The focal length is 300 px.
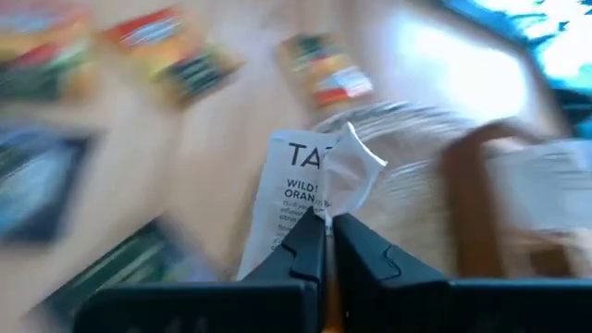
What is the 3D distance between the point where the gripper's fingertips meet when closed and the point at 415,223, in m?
0.154

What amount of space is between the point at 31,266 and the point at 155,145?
3.30 inches

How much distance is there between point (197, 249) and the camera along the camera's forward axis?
0.552 ft

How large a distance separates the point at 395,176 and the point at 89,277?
0.712 ft

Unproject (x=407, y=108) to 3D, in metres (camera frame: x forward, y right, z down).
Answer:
(0.306, 0.108, -0.060)

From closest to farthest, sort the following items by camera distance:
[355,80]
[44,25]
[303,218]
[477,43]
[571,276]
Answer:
[303,218], [44,25], [571,276], [355,80], [477,43]

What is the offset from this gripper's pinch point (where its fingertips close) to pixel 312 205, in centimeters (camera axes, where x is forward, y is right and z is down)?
(0.1, -0.7, -0.4)

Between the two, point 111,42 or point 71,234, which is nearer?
point 71,234

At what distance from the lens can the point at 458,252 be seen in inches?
8.80

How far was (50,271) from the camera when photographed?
0.452 feet

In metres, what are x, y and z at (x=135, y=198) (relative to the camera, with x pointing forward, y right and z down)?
(0.167, -0.093, 0.017)

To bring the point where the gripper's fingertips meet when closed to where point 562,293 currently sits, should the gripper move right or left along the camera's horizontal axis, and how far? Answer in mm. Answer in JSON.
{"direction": "right", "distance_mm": 20}

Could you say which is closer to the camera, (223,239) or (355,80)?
(223,239)

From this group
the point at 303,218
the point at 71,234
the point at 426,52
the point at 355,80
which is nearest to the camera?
the point at 303,218

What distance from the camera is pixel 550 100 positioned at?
1.506 feet

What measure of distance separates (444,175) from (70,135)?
27.0 cm

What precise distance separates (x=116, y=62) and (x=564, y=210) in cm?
33.7

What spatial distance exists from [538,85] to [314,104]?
43.8 cm

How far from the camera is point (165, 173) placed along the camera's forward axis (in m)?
0.180

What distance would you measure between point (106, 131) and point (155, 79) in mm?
50

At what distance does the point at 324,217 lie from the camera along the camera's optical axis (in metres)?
0.094

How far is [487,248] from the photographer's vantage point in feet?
0.667

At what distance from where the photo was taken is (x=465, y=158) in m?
0.243

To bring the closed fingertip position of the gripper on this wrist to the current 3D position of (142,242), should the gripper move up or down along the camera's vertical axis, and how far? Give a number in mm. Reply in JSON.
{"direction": "down", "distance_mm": 21}

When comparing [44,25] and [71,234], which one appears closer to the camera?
[71,234]

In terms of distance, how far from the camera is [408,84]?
333 mm

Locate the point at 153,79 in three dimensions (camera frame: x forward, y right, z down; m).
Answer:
(0.203, -0.101, -0.060)
